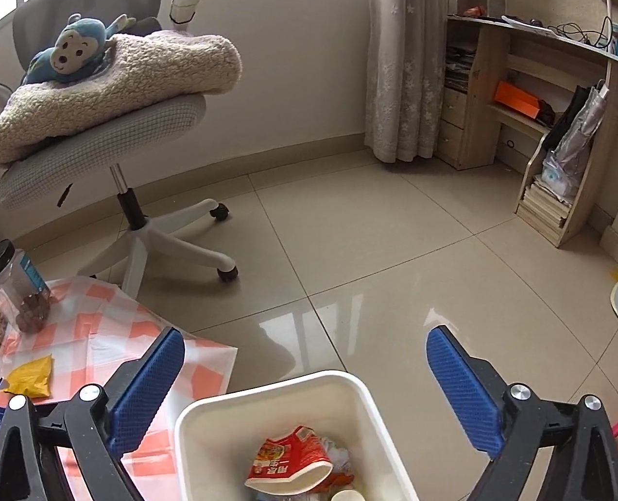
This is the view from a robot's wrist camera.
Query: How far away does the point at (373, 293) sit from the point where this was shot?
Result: roughly 753 mm
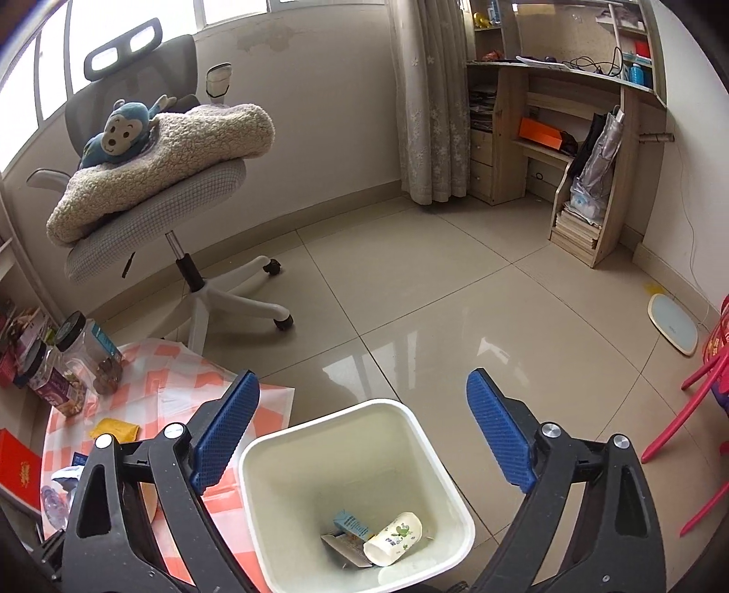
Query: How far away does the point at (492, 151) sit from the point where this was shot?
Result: roughly 1061 mm
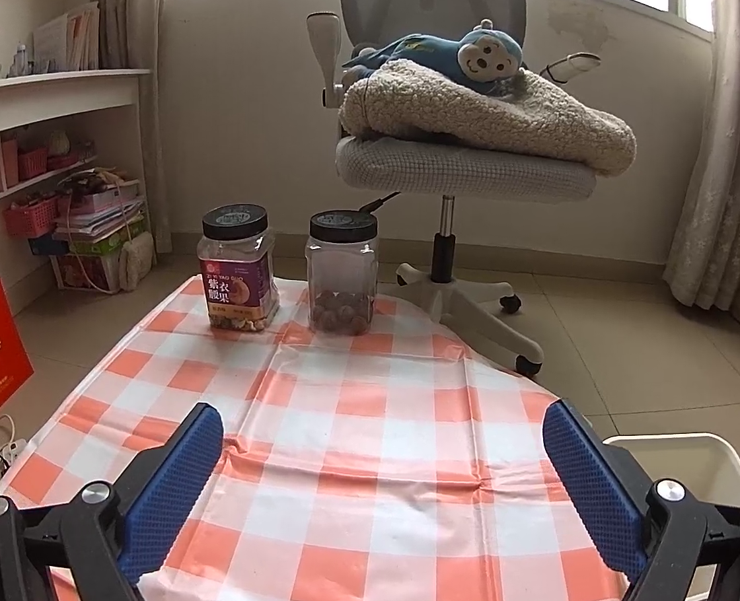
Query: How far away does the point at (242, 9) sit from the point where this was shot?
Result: roughly 1097 mm
